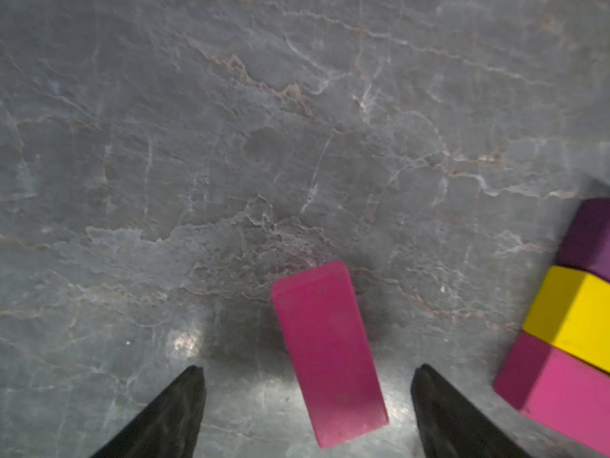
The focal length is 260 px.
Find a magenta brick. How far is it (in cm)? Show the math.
Location: (554, 388)
Opposite edges: (560, 432), (593, 367)
Apparent size = √((593 − 560)² + (432 − 367)²) = 73 px
True size ≈ 2.8 cm
Depth = focal length × true size / apparent size = 260 × 2.8 / 73 = 10.0 cm
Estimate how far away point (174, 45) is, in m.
0.094
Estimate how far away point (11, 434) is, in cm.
10.1
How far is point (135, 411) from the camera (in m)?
0.104
